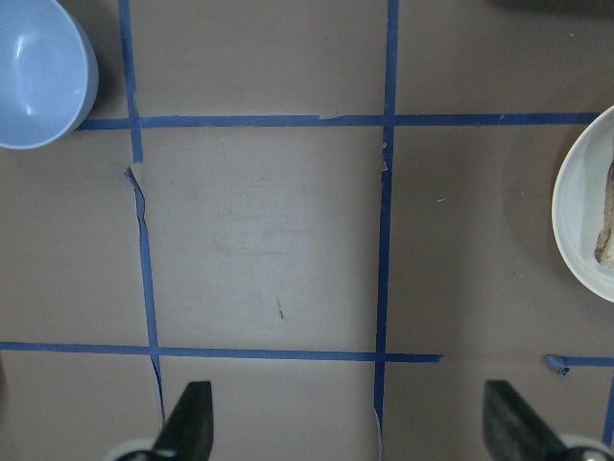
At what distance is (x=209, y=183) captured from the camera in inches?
17.01

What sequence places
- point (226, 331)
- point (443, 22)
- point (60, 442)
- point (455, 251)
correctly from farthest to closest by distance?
point (60, 442) > point (226, 331) > point (455, 251) > point (443, 22)

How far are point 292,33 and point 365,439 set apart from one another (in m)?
0.42

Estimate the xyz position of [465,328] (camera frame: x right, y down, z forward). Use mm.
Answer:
(157, 97, 449)

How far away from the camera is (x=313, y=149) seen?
41.8cm

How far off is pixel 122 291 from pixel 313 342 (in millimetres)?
205

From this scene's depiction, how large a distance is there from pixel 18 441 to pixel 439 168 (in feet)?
1.83

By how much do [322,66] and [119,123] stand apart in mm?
200

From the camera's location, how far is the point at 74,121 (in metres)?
0.37

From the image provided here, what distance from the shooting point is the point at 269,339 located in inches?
18.29

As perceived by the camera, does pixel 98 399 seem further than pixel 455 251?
Yes

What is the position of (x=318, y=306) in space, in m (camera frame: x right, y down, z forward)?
(0.009, 0.076, 0.453)

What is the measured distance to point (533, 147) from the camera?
40.6 centimetres

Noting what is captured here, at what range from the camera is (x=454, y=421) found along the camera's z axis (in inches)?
18.59

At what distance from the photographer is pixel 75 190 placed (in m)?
0.44

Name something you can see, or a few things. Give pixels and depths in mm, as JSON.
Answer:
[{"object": "plate", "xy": [576, 231], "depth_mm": 413}]

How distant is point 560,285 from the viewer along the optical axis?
0.43 metres

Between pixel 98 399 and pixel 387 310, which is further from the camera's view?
pixel 98 399
